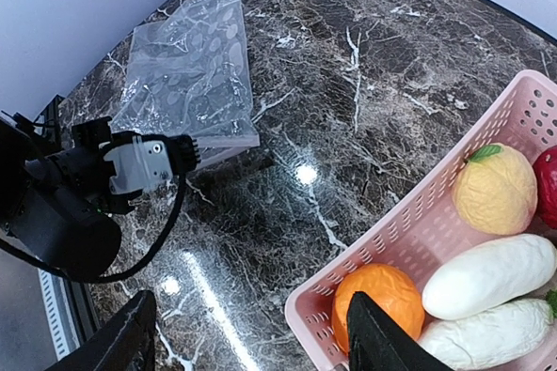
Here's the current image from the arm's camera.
The basket seen at [421, 234] sits on which side of the fingers, left or right?
Answer:
Right.
Forward distance along the gripper's pointing direction, fingertips to the basket seen at [421, 234]? No need to be exact.
Answer:
14 cm.
Determine the left-right offset of the food seen at [495, 192] from the fingertips. No need to be exact.
Answer:
Right by 18 cm.
In the approach direction, what's the distance between the fingertips and the food seen at [495, 192]? No need to be exact.
Answer:
9 cm.
